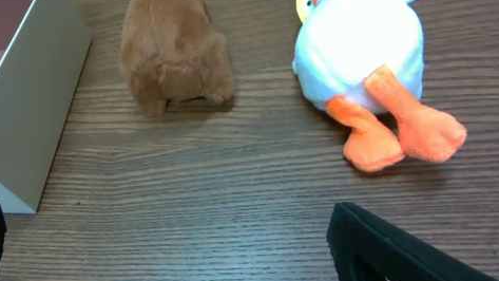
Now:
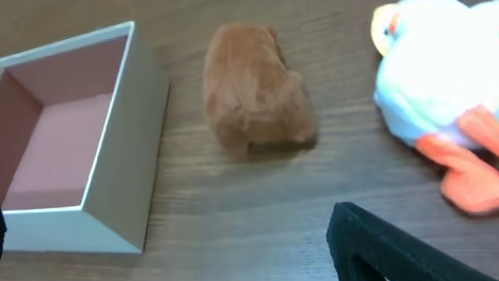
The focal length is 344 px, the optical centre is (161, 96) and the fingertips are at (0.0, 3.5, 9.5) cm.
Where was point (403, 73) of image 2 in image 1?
[321, 32]
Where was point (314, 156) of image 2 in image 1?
[230, 118]
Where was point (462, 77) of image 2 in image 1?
[372, 38]
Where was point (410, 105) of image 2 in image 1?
[325, 65]
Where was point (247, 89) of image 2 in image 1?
[166, 35]
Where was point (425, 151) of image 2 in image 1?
[333, 112]
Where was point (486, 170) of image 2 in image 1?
[384, 131]
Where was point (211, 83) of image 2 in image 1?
[130, 29]
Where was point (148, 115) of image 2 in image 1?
[59, 66]
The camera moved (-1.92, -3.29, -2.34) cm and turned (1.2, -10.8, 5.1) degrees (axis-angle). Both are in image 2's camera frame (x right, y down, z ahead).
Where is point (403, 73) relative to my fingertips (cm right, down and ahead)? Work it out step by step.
Match in image 1: (321, 32)
Lens distortion: small
With the camera's turn undone = (321, 32) rotated by (-1.2, 10.8, -5.1) degrees = (400, 14)
Disparity in y = 14 − 73 = -59 px
Pixels from centre = 14 − 96 = -82 px
Depth = (focal length × move down − pixels from centre × move ahead) ÷ disparity = (344 × (-3.29) − (-82) × (-2.34)) ÷ (-59) = (-1131.76 − 191.88) ÷ (-59) = -1323.64 ÷ (-59) = 22.4 cm
Right of the camera ≈ 16.0 cm
Down from the camera ≈ -1.5 cm
From the fingertips = (right, down, depth) − fingertips = (16.0, -1.5, 22.4) − (0.0, 3.5, 9.5) = (16.0, -5.0, 12.9) cm
Between the fingers? no
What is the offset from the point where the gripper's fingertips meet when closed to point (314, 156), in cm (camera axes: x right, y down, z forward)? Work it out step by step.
Match in image 1: (230, 118)
Lens distortion: small
With the camera's turn undone = (230, 118) rotated by (-1.2, 10.8, -5.1) degrees = (303, 117)
Disparity in y = 117 − 156 = -39 px
Pixels from centre = 117 − 96 = 21 px
Depth = (focal length × move down − pixels from centre × move ahead) ÷ disparity = (344 × (-3.29) − 21 × (-2.34)) ÷ (-39) = (-1131.76 − (-49.14)) ÷ (-39) = -1082.62 ÷ (-39) = 27.8 cm
Right of the camera ≈ 12.5 cm
Down from the camera ≈ 4.9 cm
From the fingertips = (right, down, depth) − fingertips = (12.5, 4.9, 27.8) − (0.0, 3.5, 9.5) = (12.5, 1.4, 18.3) cm
Between the fingers? no
